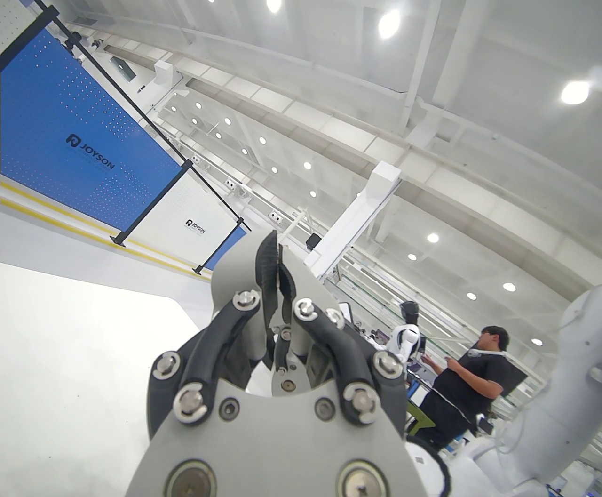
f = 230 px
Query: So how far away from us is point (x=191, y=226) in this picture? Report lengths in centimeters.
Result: 301.3 centimeters
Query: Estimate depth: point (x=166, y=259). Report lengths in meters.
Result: 2.965 meters
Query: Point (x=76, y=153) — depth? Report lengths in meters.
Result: 1.603 meters
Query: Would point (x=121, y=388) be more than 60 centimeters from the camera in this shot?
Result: No
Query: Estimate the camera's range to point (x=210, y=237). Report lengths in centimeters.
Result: 347.2 centimeters
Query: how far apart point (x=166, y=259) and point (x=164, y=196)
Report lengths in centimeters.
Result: 92.2 centimeters
